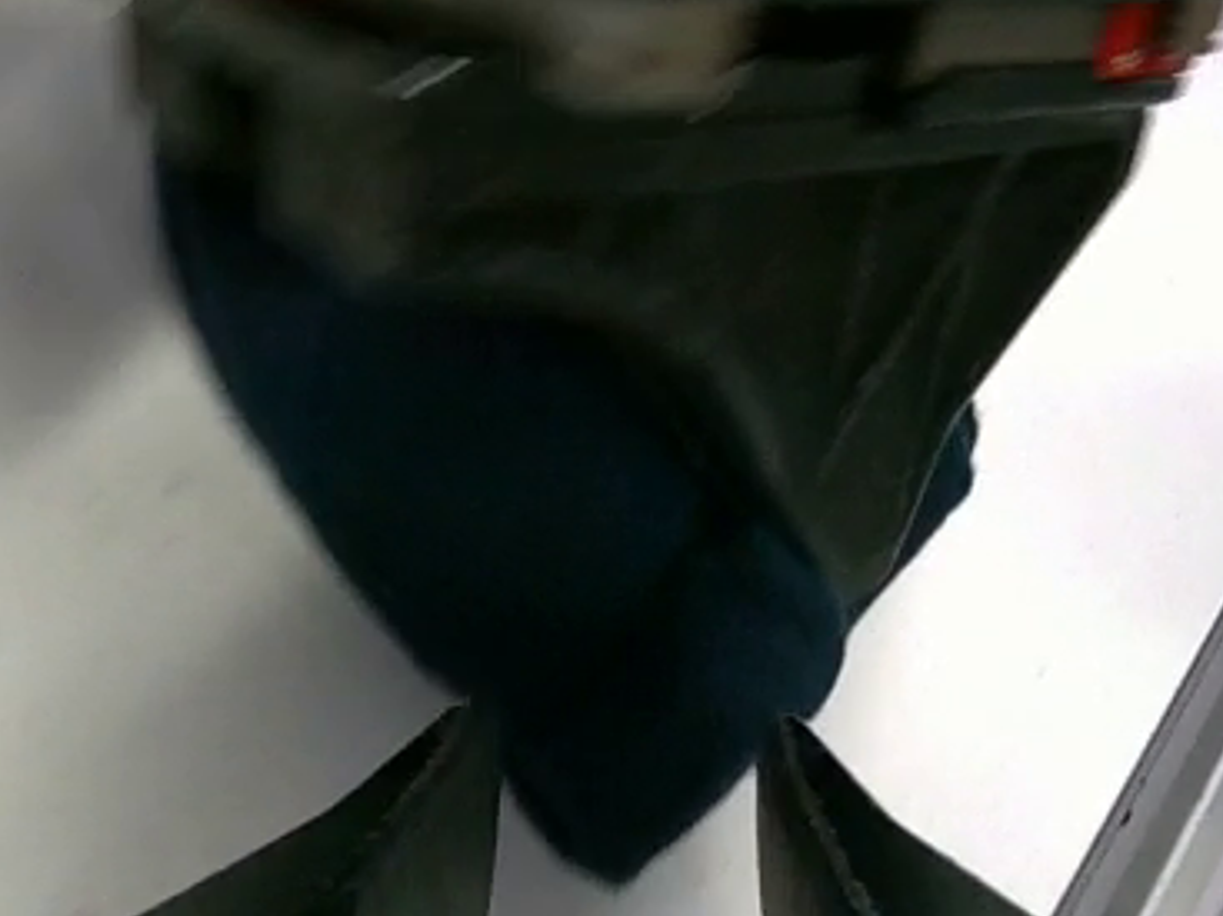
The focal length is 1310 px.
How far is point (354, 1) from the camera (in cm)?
10.3
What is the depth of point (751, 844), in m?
0.204
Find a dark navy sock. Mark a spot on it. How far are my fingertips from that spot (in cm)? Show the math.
Where the fingertips would meet: at (623, 740), depth ≈ 14.9 cm
Dark navy sock: at (581, 511), depth ≈ 18.0 cm
Ahead = object depth - fingertip depth = 18.0 - 14.9 = 3.1 cm
Right of the fingertips ≈ -0.7 cm
Down from the fingertips ≈ -2.8 cm
Total distance = √(ahead² + right² + down²) = √(3.1² + (-0.7)² + (-2.8)²) = 4.2 cm
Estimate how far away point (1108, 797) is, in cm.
24.5
